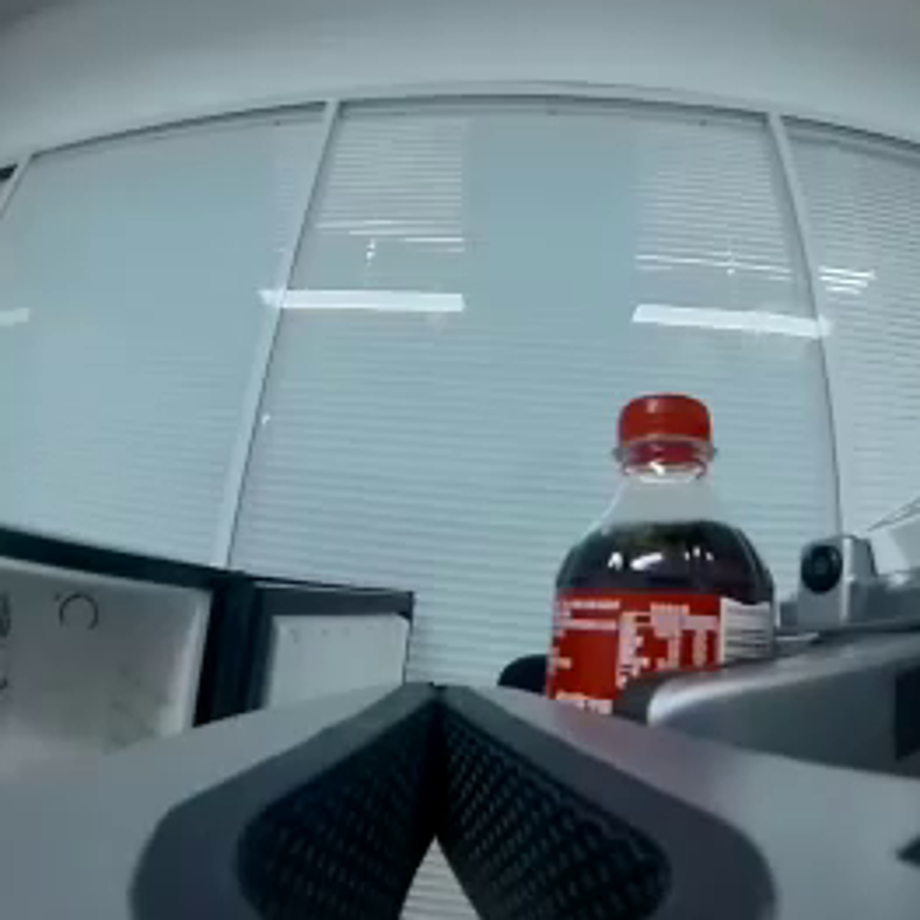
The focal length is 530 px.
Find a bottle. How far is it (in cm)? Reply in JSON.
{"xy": [662, 589], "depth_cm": 11.0}
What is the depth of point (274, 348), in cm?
102.6
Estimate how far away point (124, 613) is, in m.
0.569
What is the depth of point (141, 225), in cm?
119.4
